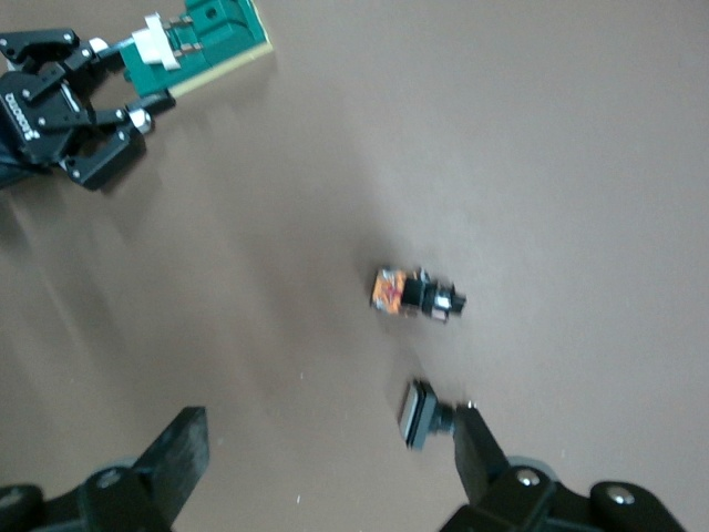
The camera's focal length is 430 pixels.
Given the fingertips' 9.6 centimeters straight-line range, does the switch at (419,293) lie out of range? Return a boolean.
True

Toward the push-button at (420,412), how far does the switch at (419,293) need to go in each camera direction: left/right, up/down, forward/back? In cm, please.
0.2 to the right, 10.1 down, 0.7 forward

